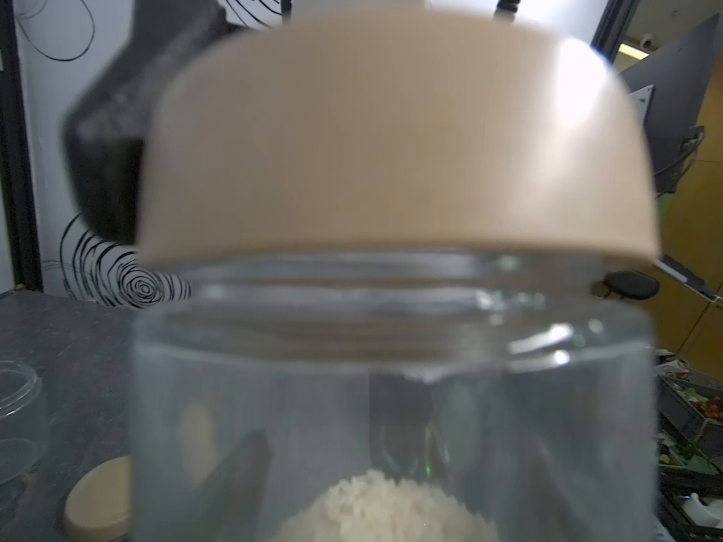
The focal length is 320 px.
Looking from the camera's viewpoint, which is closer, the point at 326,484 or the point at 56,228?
the point at 326,484

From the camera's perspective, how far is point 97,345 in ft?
1.948

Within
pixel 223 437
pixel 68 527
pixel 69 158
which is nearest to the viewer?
pixel 69 158

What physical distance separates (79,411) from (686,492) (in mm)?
1049

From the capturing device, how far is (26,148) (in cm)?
63.8

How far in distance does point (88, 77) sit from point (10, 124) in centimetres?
15.7

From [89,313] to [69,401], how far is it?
0.227 m

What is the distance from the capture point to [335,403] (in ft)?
0.321

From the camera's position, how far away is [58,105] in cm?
62.3

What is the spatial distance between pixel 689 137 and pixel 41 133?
108.9 cm

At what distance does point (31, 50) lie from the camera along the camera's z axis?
59.4 cm

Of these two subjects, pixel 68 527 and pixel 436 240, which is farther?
pixel 68 527

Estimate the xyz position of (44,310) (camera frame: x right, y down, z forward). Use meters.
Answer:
(-0.590, 0.070, 0.642)

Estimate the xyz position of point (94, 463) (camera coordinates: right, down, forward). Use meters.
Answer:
(-0.330, 0.225, 0.419)

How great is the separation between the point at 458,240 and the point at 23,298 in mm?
890

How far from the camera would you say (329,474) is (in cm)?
8.0

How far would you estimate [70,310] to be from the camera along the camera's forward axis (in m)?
0.657

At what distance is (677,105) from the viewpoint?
0.458m

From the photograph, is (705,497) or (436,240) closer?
(436,240)

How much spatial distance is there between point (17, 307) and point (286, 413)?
0.810 metres

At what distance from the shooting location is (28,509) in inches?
14.39

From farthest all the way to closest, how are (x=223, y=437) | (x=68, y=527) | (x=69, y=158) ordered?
(x=68, y=527), (x=223, y=437), (x=69, y=158)

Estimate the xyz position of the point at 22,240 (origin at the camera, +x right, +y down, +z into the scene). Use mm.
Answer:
(-666, -56, 681)
